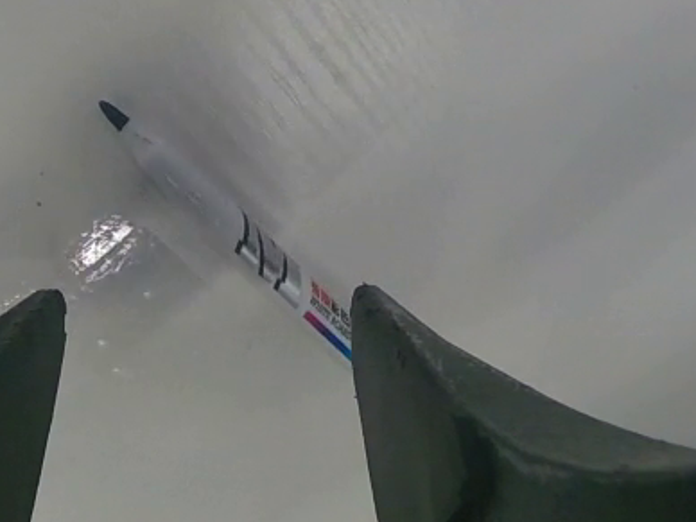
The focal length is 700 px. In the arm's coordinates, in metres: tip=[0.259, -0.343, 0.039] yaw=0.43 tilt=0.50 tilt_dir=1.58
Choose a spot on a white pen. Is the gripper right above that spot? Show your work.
White pen: pixel (158, 160)
Going straight down, the gripper lands at: (190, 252)
Error right in the picture ≈ -0.006 m
Error up in the picture ≈ 0.025 m
Picture right, in the arm's axes = (cos(yaw), sin(yaw)) = (cos(0.43), sin(0.43)) = (0.909, 0.417)
Picture up, in the arm's axes = (-sin(yaw), cos(yaw)) = (-0.417, 0.909)
Move = error right × picture right + error up × picture up = -0.006 × (0.909, 0.417) + 0.025 × (-0.417, 0.909) = (-0.016, 0.020) m
New position = tip + move = (0.259, -0.343) + (-0.016, 0.020) = (0.243, -0.323) m
Length of the move = √((-0.016)² + 0.020²) = 0.026 m
Lined up (within 0.02 m)? 0.026 ≥ 0.02, so no
